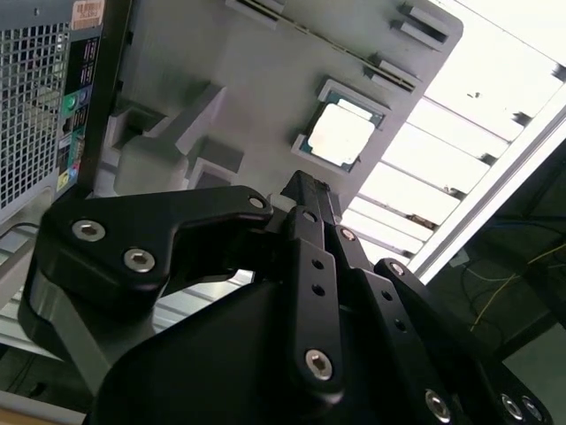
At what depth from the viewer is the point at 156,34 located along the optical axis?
0.257m

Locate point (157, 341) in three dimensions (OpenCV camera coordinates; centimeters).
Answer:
(-2.2, 2.3, 6.2)

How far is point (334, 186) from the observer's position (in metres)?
0.317

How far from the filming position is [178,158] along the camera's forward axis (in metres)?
0.166

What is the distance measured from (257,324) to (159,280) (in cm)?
2.2

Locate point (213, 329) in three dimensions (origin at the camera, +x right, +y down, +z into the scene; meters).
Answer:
(-0.013, 0.023, 0.069)

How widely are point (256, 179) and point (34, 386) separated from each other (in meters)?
2.336

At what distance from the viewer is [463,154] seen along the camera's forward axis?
303 millimetres

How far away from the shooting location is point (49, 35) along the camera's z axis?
0.195 m

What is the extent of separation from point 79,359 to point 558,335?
197.5 centimetres

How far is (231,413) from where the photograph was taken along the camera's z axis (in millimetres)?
56

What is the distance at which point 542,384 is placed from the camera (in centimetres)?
152.4

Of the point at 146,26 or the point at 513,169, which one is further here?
the point at 513,169

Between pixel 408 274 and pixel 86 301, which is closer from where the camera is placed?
pixel 86 301

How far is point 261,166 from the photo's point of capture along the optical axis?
0.309 metres

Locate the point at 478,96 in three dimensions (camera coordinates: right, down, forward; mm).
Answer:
(158, -92, 278)

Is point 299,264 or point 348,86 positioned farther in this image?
point 348,86

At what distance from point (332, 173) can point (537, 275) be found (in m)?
1.431

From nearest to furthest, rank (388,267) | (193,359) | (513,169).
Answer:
(193,359)
(388,267)
(513,169)

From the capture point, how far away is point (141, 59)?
267 millimetres

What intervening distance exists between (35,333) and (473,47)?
1.010 feet

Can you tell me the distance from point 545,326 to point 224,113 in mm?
1842

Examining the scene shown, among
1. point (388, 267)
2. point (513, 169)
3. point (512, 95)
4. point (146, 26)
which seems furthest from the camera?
point (513, 169)
